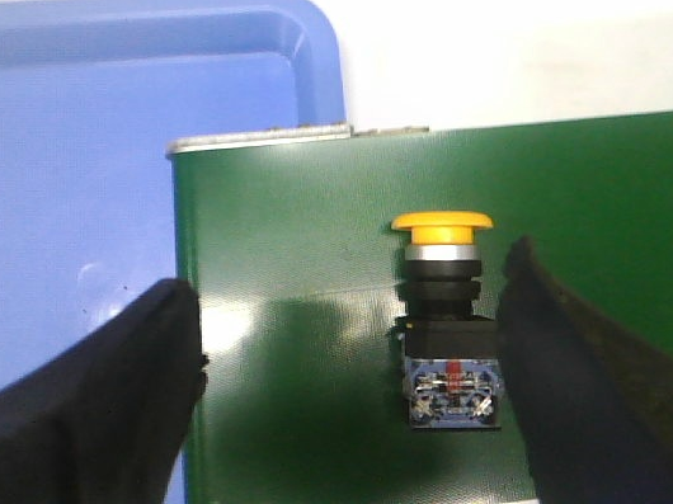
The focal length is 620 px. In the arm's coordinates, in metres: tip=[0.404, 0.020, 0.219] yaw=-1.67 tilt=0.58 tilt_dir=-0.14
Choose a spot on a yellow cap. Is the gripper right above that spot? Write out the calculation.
Yellow cap: at (433, 227)
Going straight down, the gripper lands at: (330, 333)
Error right in the image ≈ 0.037 m
Error up in the image ≈ 0.039 m
Image right, in the arm's axes = (cos(yaw), sin(yaw)) = (cos(-1.67), sin(-1.67)) = (-0.099, -0.995)
Image up, in the arm's axes = (-sin(yaw), cos(yaw)) = (0.995, -0.099)
Move = error right × image right + error up × image up = 0.037 × (-0.099, -0.995) + 0.039 × (0.995, -0.099) = (0.035, -0.041) m
Goal = tip + move = (0.404, 0.020) + (0.035, -0.041) = (0.439, -0.021) m
Length of the move = √(0.035² + (-0.041)²) = 0.054 m
Lined up (within 0.02 m)? 0.054 ≥ 0.02, so no
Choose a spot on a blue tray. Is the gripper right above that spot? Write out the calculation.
Blue tray: at (69, 92)
Going straight down, the gripper lands at: (330, 333)
Error right in the image ≈ -0.137 m
Error up in the image ≈ 0.116 m
Image right, in the arm's axes = (cos(yaw), sin(yaw)) = (cos(-1.67), sin(-1.67)) = (-0.099, -0.995)
Image up, in the arm's axes = (-sin(yaw), cos(yaw)) = (0.995, -0.099)
Move = error right × image right + error up × image up = -0.137 × (-0.099, -0.995) + 0.116 × (0.995, -0.099) = (0.129, 0.125) m
Goal = tip + move = (0.404, 0.020) + (0.129, 0.125) = (0.533, 0.145) m
Length of the move = √(0.129² + 0.125²) = 0.180 m
Lined up (within 0.02 m)? 0.180 ≥ 0.02, so no
